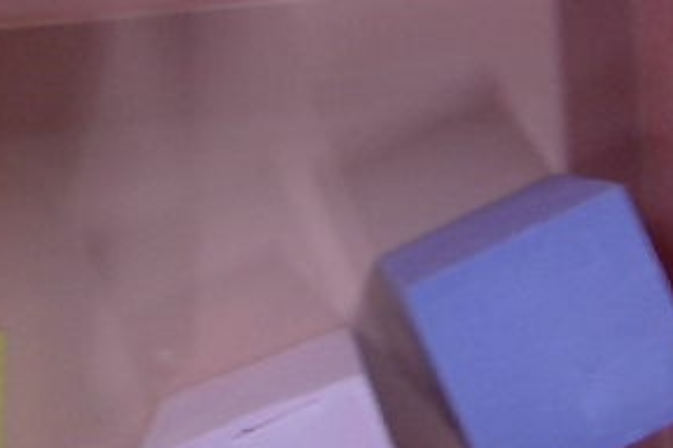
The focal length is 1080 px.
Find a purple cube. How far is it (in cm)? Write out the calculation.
Pixel: (543, 309)
Endpoints: (439, 382), (662, 274)
Apparent size = sqrt((662 - 439)^2 + (382 - 274)^2) = 248 px
Real size ≈ 6.2 cm
Depth = focal length * real size / apparent size = 1080 * 6.2 / 248 = 27.0 cm
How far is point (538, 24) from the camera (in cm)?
33.2
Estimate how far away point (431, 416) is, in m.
0.331
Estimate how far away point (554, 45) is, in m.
0.331
